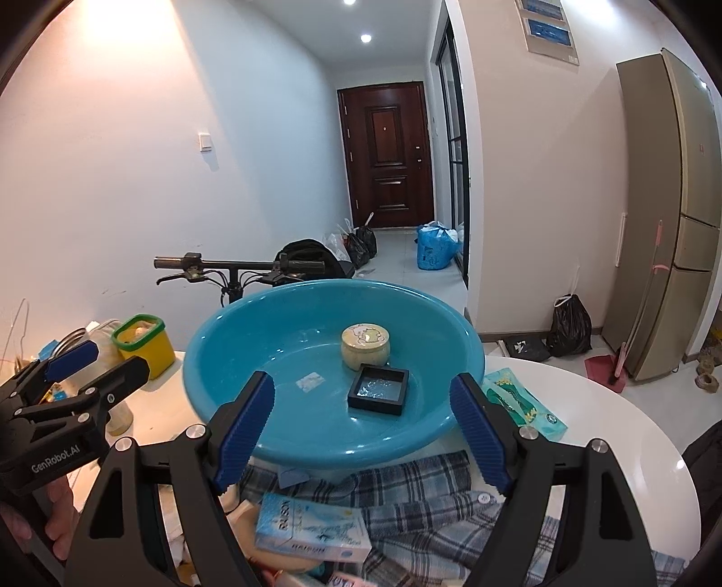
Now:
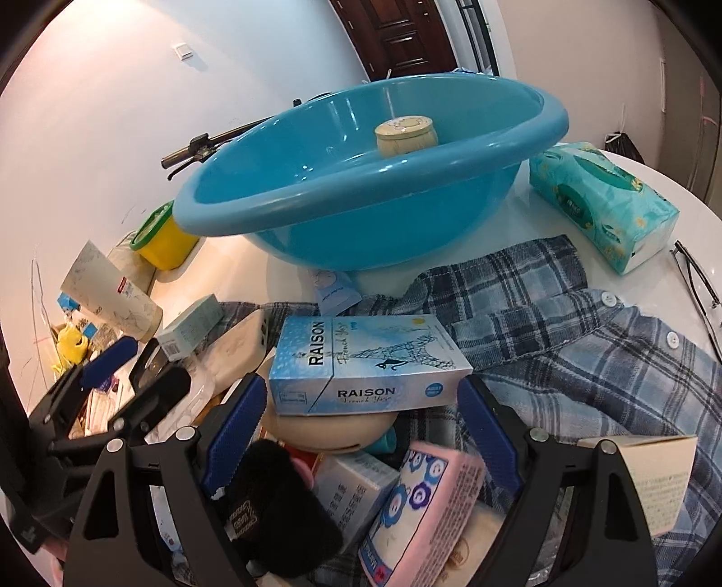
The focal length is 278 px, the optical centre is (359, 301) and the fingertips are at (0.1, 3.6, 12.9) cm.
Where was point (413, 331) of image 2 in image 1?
[342, 519]
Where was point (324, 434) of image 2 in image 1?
[282, 562]
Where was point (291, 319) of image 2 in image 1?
[269, 494]
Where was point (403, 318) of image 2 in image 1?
[338, 508]
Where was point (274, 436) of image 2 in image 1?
[253, 557]
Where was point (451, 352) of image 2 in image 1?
[361, 536]
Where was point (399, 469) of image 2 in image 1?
[326, 583]
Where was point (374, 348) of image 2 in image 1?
[317, 526]
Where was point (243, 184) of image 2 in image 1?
[231, 353]
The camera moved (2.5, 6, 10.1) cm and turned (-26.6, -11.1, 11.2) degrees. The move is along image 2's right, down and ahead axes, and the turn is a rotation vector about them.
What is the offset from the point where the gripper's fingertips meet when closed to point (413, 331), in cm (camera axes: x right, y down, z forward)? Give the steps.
In image 1: (342, 519)
Lens distortion: too large to triangulate
Estimated depth ≈ 14.3 cm
Right of the camera = (x - centre x) * depth / focal length = (413 - 359) * 14.3 / 278 = 2.8 cm
Down from the camera = (y - centre y) * depth / focal length = (331 - 301) * 14.3 / 278 = 1.5 cm
Offset = (right, down, depth) - fingertips = (2.8, 1.5, 14.3) - (0.1, 3.6, 12.9) = (2.7, -2.1, 1.4) cm
Is that point where the fingertips would close? no
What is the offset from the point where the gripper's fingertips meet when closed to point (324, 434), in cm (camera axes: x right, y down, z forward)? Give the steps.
In image 1: (282, 562)
Lens distortion: too large to triangulate
Estimated depth ≈ 11.0 cm
Right of the camera ≈ -1.5 cm
Down from the camera ≈ 5.8 cm
Offset = (right, down, depth) - fingertips = (-1.5, 5.8, 11.0) - (0.1, 3.6, 12.9) = (-1.6, 2.2, -1.9) cm
Is that point where the fingertips would close? maybe
